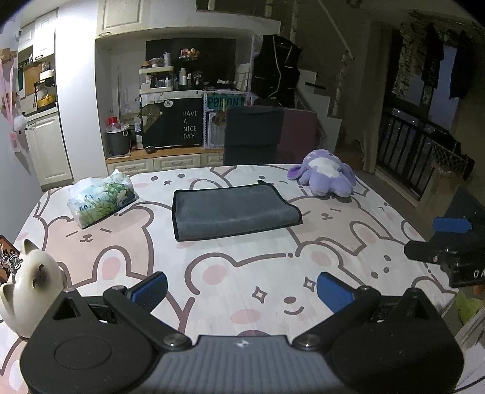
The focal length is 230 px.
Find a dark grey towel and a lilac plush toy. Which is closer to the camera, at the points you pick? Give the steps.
Dark grey towel: at (206, 214), depth ≈ 53.3 cm
Lilac plush toy: at (322, 170), depth ≈ 67.6 cm
Compare the depths: 53.3 < 67.6
Answer: dark grey towel
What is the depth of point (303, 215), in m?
0.585
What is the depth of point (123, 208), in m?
0.550
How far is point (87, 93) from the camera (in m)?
1.450
